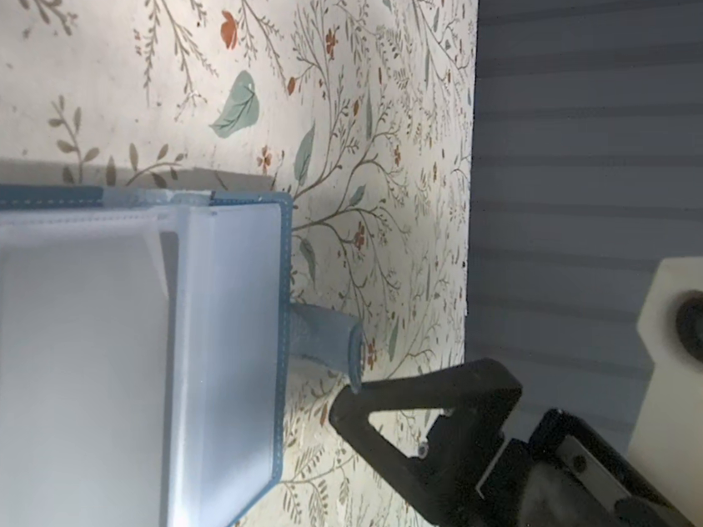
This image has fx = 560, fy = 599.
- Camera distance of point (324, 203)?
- 27.6 centimeters.
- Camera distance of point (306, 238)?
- 26.0 centimeters.
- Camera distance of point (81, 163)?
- 12.3 centimeters.
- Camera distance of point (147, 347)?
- 13.8 centimeters.
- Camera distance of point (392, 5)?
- 36.3 centimeters.
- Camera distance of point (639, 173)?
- 72.1 centimeters.
